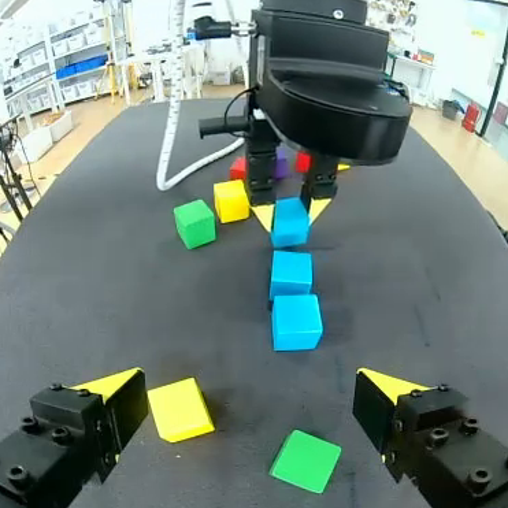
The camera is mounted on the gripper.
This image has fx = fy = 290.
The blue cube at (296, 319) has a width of 3.2 cm.
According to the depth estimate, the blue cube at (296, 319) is 18.9 cm from the camera.
